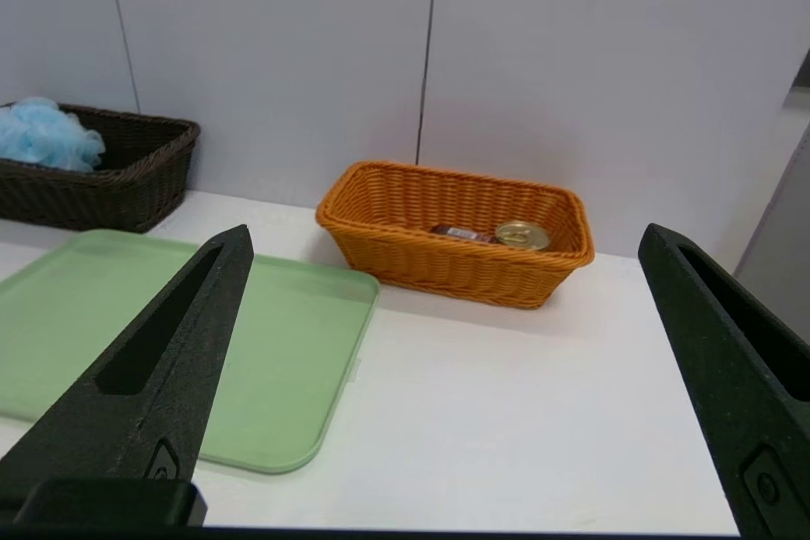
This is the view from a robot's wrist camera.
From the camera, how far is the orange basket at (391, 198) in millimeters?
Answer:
679 mm.
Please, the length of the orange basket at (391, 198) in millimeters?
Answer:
285 mm.
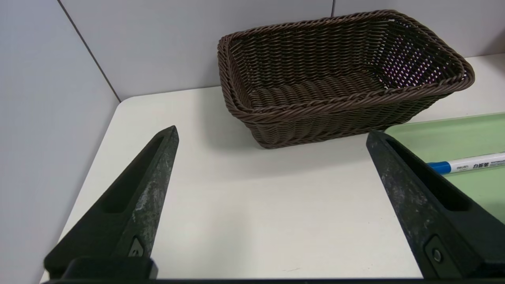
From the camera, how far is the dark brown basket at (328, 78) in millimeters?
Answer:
450 mm.
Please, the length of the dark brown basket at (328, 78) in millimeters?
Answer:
295 mm.
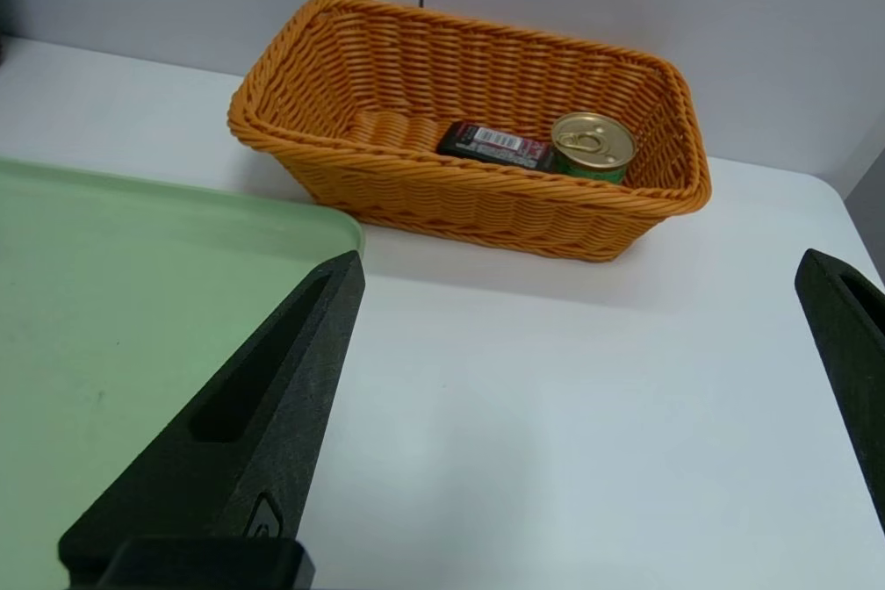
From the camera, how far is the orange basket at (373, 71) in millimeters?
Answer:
460 mm.
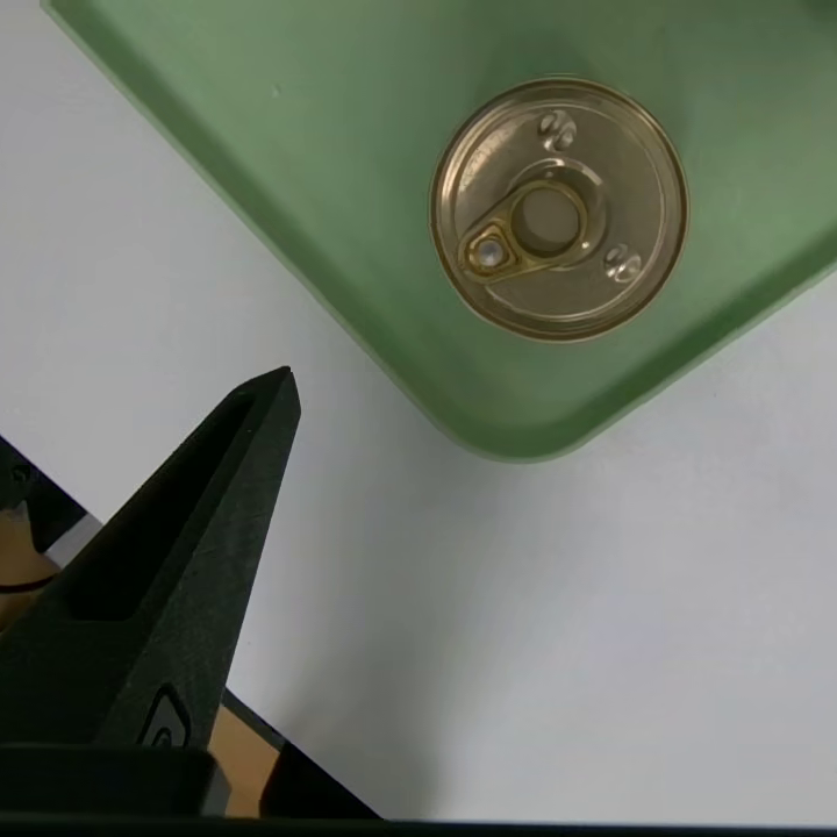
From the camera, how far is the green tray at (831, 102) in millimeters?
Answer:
207 mm.
